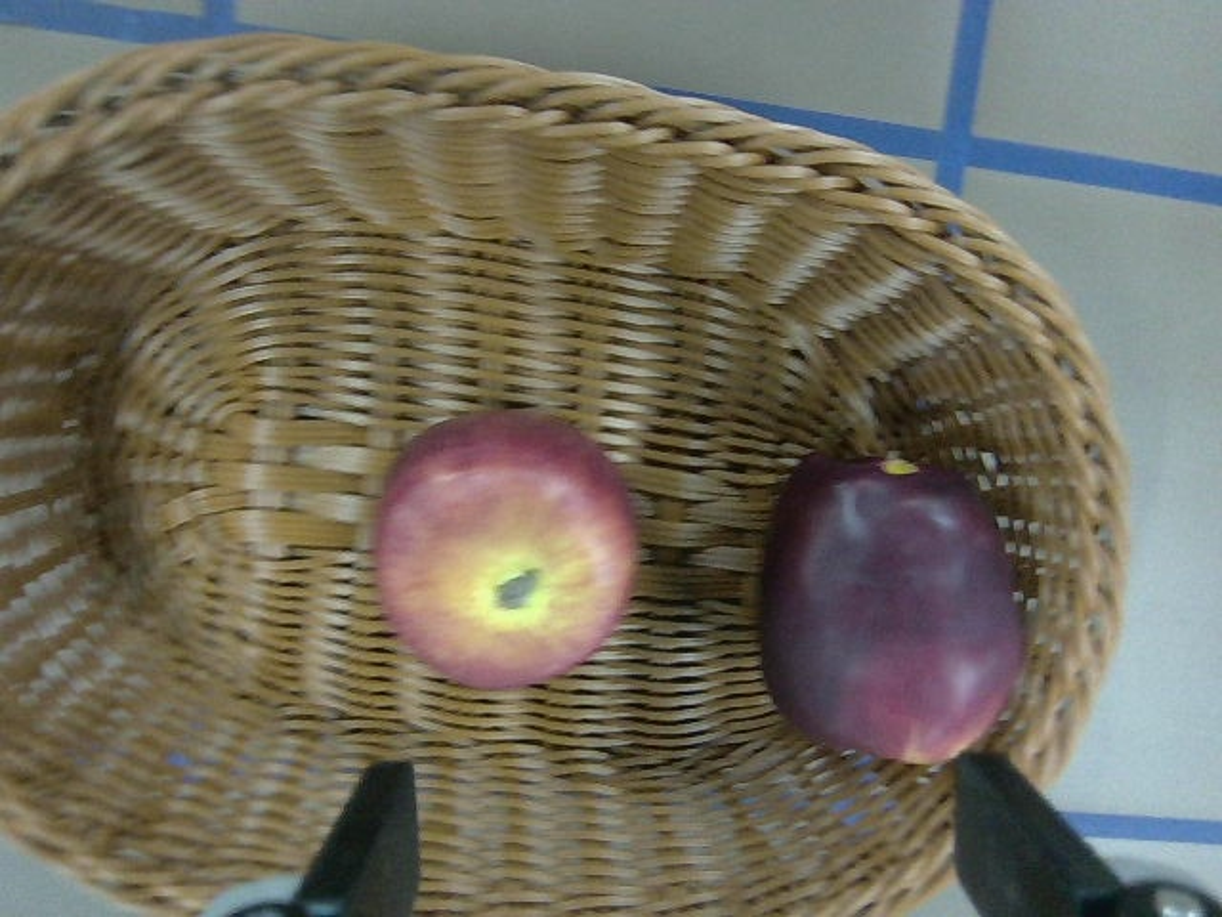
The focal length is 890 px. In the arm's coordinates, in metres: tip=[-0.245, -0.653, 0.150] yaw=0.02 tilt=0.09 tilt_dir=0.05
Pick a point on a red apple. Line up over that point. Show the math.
Red apple: pixel (506, 524)
Going straight down, the gripper lands at: (618, 599)
Error right in the picture ≈ -0.032 m
Error up in the picture ≈ 0.038 m
Picture right, in the arm's axes = (cos(yaw), sin(yaw)) = (cos(0.02), sin(0.02)) = (1.000, 0.020)
Picture up, in the arm's axes = (-sin(yaw), cos(yaw)) = (-0.020, 1.000)
Move = error right · picture right + error up · picture up = -0.032 · (1.000, 0.020) + 0.038 · (-0.020, 1.000) = (-0.033, 0.037) m
Target = tip + move = (-0.245, -0.653) + (-0.033, 0.037) = (-0.278, -0.616) m
Distance to move = √((-0.033)² + 0.037²) = 0.050 m
Lined up already (within 0.02 m)? 0.050 ≥ 0.02, so no
